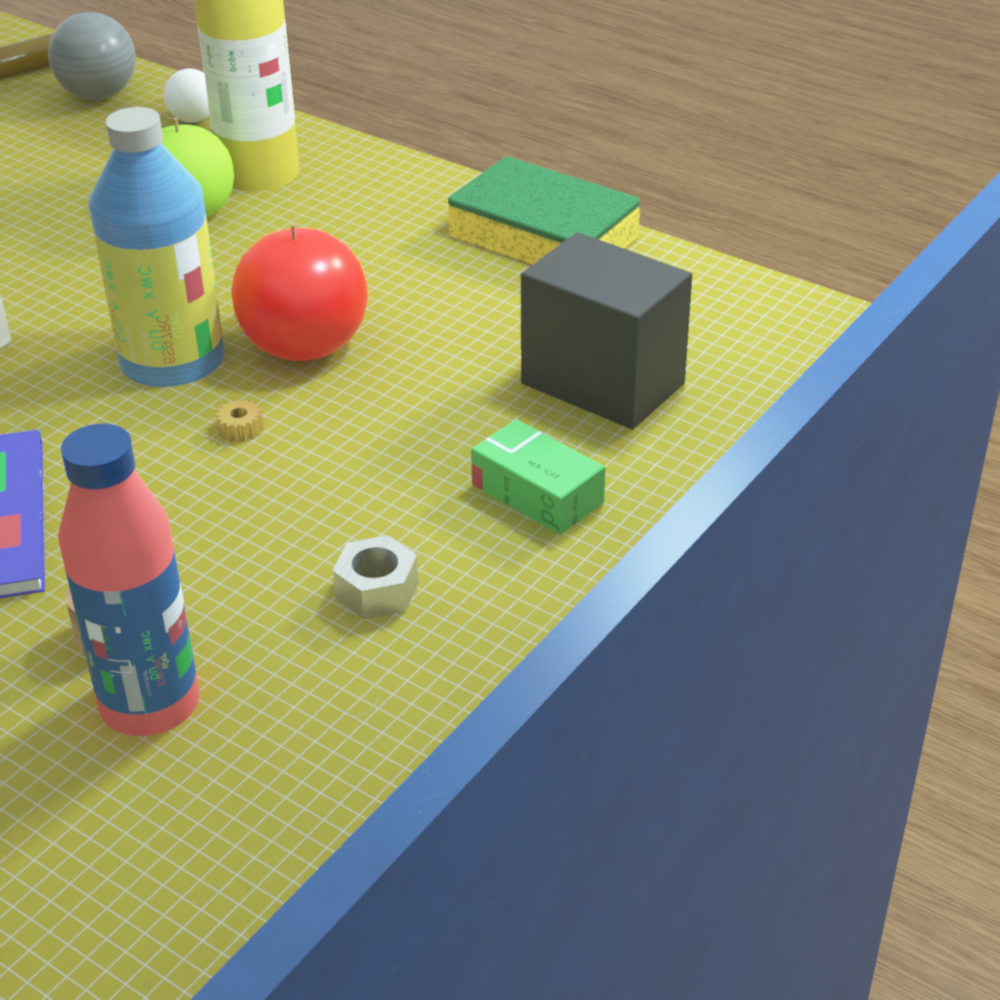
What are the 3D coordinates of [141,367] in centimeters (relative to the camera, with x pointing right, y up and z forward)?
(-21.8, 8.1, 102.3)

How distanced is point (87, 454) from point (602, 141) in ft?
7.83

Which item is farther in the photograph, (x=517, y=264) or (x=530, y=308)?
(x=517, y=264)

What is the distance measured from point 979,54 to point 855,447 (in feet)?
8.63

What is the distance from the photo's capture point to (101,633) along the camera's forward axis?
0.77 meters

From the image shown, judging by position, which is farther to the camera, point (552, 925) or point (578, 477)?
point (578, 477)

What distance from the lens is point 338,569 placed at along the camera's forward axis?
0.87 metres

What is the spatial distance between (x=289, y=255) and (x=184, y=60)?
7.983 ft

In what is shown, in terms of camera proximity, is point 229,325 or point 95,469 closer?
point 95,469

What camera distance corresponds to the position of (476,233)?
114.4 cm

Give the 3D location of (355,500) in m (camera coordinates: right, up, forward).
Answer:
(-0.081, 0.000, 0.942)

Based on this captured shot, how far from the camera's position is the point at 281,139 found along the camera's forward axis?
3.939 ft

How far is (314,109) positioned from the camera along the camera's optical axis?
3.11m

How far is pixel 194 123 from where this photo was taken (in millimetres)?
1299

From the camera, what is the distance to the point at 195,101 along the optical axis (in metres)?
1.27

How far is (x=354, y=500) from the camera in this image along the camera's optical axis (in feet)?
3.09

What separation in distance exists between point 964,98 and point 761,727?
2.46 metres
